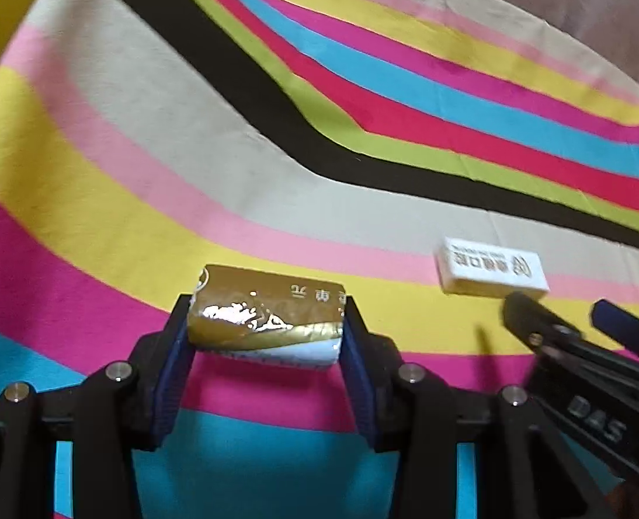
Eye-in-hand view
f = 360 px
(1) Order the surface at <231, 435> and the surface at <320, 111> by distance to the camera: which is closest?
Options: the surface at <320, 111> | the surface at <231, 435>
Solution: the surface at <231, 435>
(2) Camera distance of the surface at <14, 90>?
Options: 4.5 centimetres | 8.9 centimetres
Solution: 8.9 centimetres
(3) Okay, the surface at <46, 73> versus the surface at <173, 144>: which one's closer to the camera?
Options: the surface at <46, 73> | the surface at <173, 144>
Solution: the surface at <46, 73>
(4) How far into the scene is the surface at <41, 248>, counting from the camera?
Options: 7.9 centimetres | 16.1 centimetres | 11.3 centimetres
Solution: 11.3 centimetres
